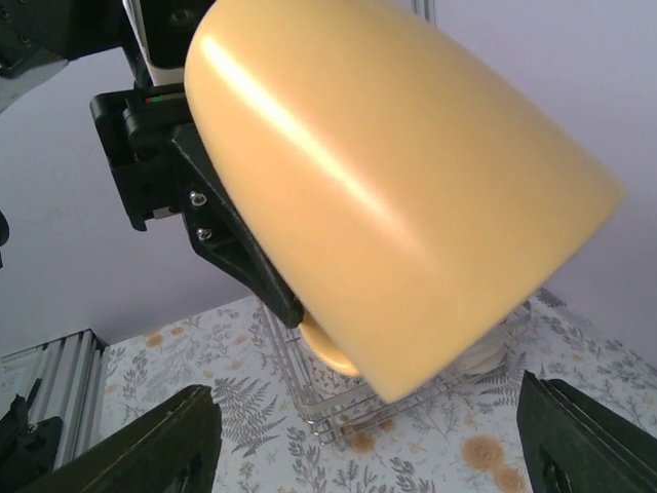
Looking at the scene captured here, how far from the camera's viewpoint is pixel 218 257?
0.191 meters

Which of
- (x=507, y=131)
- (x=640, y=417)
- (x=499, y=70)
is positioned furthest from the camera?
(x=499, y=70)

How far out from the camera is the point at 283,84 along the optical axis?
0.313 ft

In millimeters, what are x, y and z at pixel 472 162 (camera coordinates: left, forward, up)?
(-27, 81, 16)

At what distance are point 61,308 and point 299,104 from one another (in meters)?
0.872

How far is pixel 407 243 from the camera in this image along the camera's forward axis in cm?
8.1

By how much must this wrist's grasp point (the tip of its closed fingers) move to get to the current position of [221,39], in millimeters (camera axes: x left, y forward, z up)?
(36, 11, 83)

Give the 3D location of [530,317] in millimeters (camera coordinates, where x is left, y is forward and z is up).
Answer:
(-309, 648, -109)

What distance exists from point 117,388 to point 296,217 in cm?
72.1

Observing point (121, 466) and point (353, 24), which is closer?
point (121, 466)

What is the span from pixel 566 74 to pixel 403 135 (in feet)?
1.848

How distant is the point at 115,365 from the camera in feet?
2.474

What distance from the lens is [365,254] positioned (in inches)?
3.40

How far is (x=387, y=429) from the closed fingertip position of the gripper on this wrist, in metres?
0.489

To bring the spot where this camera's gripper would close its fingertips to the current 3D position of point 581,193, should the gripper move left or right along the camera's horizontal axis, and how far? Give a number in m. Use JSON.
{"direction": "right", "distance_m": 0.037}

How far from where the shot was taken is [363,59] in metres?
0.093

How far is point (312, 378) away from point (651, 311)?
17.10 inches

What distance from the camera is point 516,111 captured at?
0.295ft

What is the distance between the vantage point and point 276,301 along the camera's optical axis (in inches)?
6.28

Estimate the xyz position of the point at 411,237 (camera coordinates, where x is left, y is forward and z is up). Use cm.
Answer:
(-1.5, 8.0, 0.2)

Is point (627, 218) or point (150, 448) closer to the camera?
point (150, 448)

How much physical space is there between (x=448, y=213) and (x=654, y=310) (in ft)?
1.910

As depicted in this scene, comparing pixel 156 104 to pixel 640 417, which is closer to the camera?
pixel 156 104

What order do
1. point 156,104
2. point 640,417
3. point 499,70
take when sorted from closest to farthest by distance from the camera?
point 156,104 < point 640,417 < point 499,70

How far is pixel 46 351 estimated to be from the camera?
0.817 m

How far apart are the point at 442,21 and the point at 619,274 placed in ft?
1.660

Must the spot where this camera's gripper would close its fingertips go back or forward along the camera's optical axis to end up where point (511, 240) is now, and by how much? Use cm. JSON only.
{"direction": "back", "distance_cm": 1.9}
